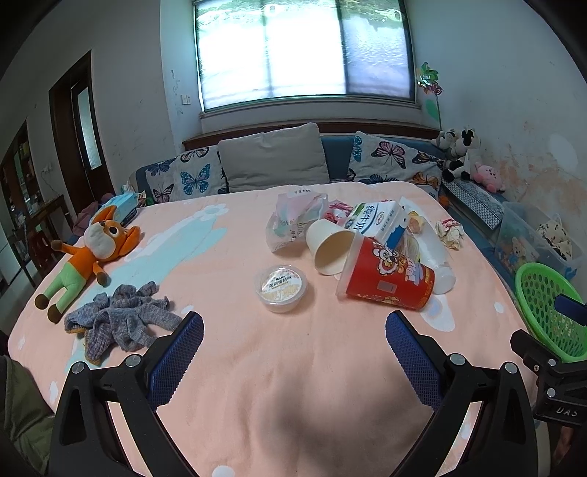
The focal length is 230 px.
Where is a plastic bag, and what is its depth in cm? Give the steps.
Location: (289, 220)
Opposite edges: (285, 246), (307, 191)
Size in the image = √((307 − 285)² + (246 − 191)²) = 59 px
Actual size ≈ 9.2 cm
Depth = focal length × actual size / size in the image = 230 × 9.2 / 59 = 35.9 cm
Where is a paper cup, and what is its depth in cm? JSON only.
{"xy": [330, 249], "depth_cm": 33.2}
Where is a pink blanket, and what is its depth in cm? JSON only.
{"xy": [294, 367], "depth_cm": 21.7}
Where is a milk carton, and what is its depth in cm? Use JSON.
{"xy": [378, 220], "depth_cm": 29.2}
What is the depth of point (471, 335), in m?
0.21
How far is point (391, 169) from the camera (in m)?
1.13
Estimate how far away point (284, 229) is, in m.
0.32
